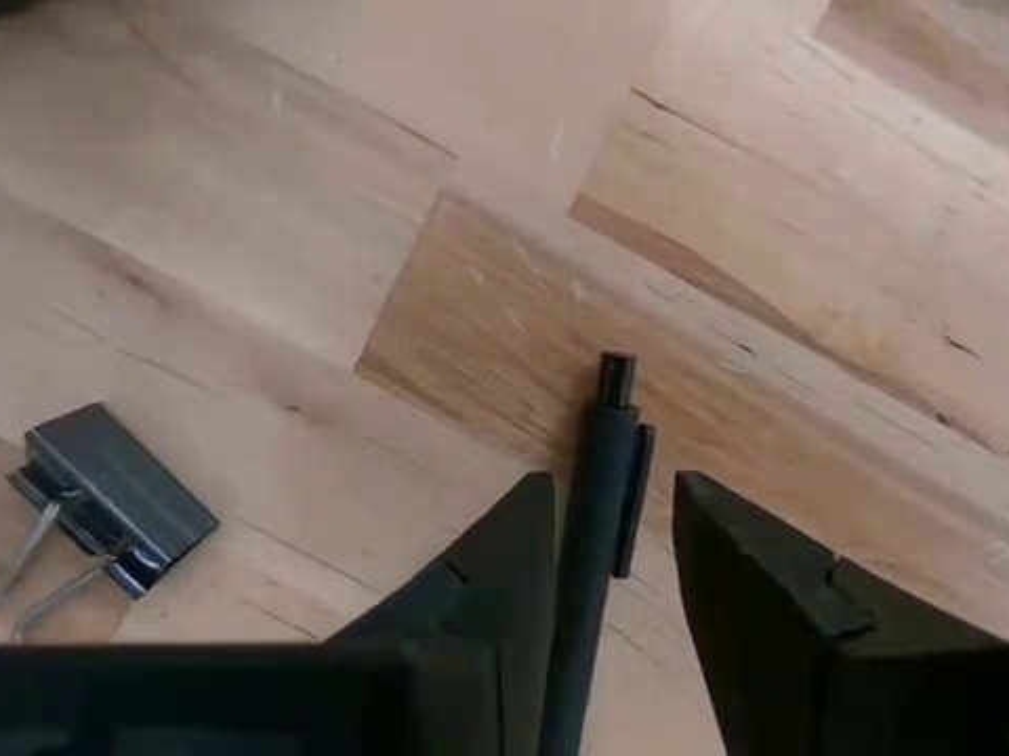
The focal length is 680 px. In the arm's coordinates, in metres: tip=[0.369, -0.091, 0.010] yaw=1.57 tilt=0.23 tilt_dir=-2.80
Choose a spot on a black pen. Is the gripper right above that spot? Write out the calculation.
Black pen: at (606, 484)
Spot straight below the gripper: (624, 473)
Error right in the picture ≈ -0.003 m
Error up in the picture ≈ -0.002 m
Picture right, in the arm's axes = (cos(yaw), sin(yaw)) = (cos(1.57), sin(1.57)) = (0.001, 1.000)
Picture up, in the arm's axes = (-sin(yaw), cos(yaw)) = (-1.000, 0.001)
Move = error right × picture right + error up × picture up = -0.003 × (0.001, 1.000) + (-0.002) × (-1.000, 0.001) = (0.002, -0.003) m
New position = tip + move = (0.369, -0.091) + (0.002, -0.003) = (0.371, -0.094) m
Distance to move = √(0.002² + (-0.003)²) = 0.004 m
Lined up (within 0.02 m)? 0.004 < 0.02, so yes
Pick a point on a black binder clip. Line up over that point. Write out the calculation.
Black binder clip: at (95, 523)
Spot straight below the gripper: (624, 473)
Error right in the picture ≈ -0.095 m
Error up in the picture ≈ -0.009 m
Picture right, in the arm's axes = (cos(yaw), sin(yaw)) = (cos(1.57), sin(1.57)) = (0.001, 1.000)
Picture up, in the arm's axes = (-sin(yaw), cos(yaw)) = (-1.000, 0.001)
Move = error right × picture right + error up × picture up = -0.095 × (0.001, 1.000) + (-0.009) × (-1.000, 0.001) = (0.009, -0.095) m
New position = tip + move = (0.369, -0.091) + (0.009, -0.095) = (0.378, -0.186) m
Distance to move = √(0.009² + (-0.095)²) = 0.095 m
Lined up to begin with (within 0.02 m)? 0.095 ≥ 0.02, so no
